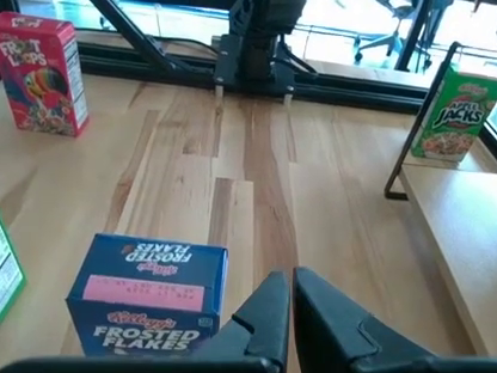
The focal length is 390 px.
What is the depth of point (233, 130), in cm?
52.8
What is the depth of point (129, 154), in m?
0.46
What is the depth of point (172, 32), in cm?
74.4
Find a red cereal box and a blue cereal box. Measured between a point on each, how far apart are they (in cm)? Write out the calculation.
Red cereal box: pixel (35, 46), depth: about 39.4 cm
Blue cereal box: pixel (143, 300), depth: about 17.8 cm
Gap in the image plane: about 27.6 cm
Depth gap = 39.4 - 17.8 = 21.6 cm
Straight-line distance = sqrt(gap in the image plane^2 + depth gap^2) = sqrt(27.6^2 + 21.6^2) = 35.0 cm
